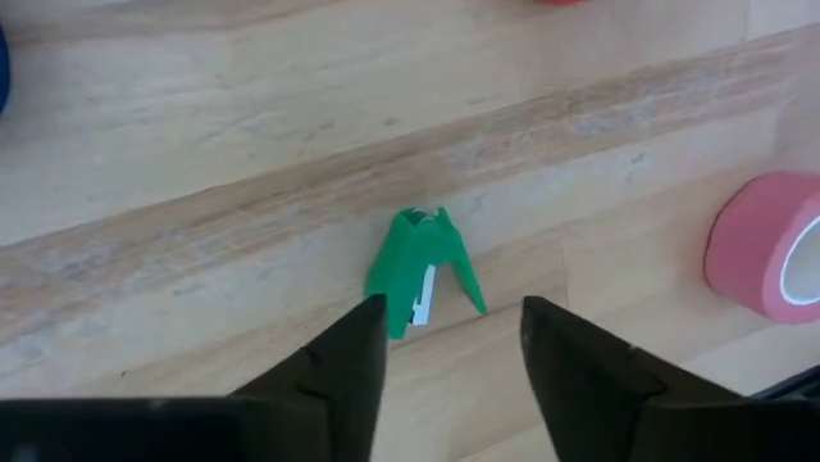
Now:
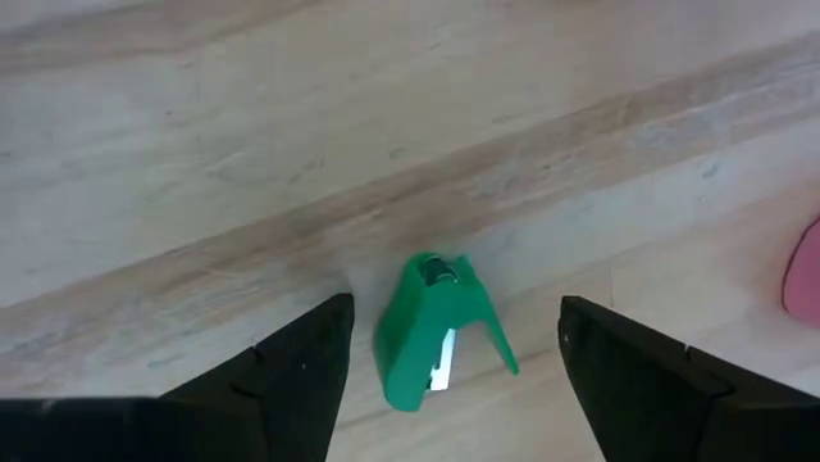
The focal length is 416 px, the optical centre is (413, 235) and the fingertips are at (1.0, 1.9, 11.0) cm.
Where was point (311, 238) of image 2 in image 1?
[320, 188]
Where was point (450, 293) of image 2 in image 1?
[431, 232]
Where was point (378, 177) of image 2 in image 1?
[375, 141]
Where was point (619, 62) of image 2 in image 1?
[562, 64]
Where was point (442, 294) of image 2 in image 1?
[425, 233]
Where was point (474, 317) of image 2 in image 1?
[451, 258]
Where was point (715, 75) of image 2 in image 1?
[636, 79]
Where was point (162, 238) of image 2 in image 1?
[200, 177]
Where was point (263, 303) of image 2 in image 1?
[276, 242]
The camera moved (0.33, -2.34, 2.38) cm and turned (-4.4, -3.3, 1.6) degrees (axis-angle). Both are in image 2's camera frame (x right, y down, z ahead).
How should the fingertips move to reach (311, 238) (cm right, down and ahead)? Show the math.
Same point in image 1: (320, 188)
Lens distortion: small
With the camera's turn undone = (320, 188) rotated by (4.4, 3.3, -1.6) degrees = (342, 158)
Parallax in y = 158 − 238 = -80 px
Pixels from centre = 158 − 235 = -77 px
Depth = (focal length × move down − pixels from centre × move ahead) ÷ parallax = (416 × (-2.34) − (-77) × 2.38) ÷ (-80) = (-973.44 − (-183.26)) ÷ (-80) = -790.18 ÷ (-80) = 9.9 cm
Right of the camera = (x − centre x) × depth ÷ focal length = (311 − 413) × 9.9 ÷ 416 = -2.4 cm
Down from the camera = (y − centre y) × depth ÷ focal length = (238 − 235) × 9.9 ÷ 416 = 0.1 cm
Offset = (right, down, depth) − fingertips = (-2.4, 0.1, 9.9) − (1.0, 1.9, 11.0) = (-3.4, -1.8, -1.1) cm
Would the fingertips close on that exact spot? no
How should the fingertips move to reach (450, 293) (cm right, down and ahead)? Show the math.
Same point in image 1: (431, 232)
Lens distortion: small
With the camera's turn undone = (431, 232) rotated by (4.4, 3.3, -1.6) degrees = (455, 199)
Parallax in y = 199 − 293 = -94 px
Pixels from centre = 199 − 235 = -36 px
Depth = (focal length × move down − pixels from centre × move ahead) ÷ parallax = (416 × (-2.34) − (-36) × 2.38) ÷ (-94) = (-973.44 − (-85.68)) ÷ (-94) = -887.76 ÷ (-94) = 9.4 cm
Right of the camera = (x − centre x) × depth ÷ focal length = (450 − 413) × 9.4 ÷ 416 = 0.8 cm
Down from the camera = (y − centre y) × depth ÷ focal length = (293 − 235) × 9.4 ÷ 416 = 1.3 cm
Offset = (right, down, depth) − fingertips = (0.8, 1.3, 9.4) − (1.0, 1.9, 11.0) = (-0.2, -0.6, -1.6) cm
Would the fingertips close on that exact spot? maybe
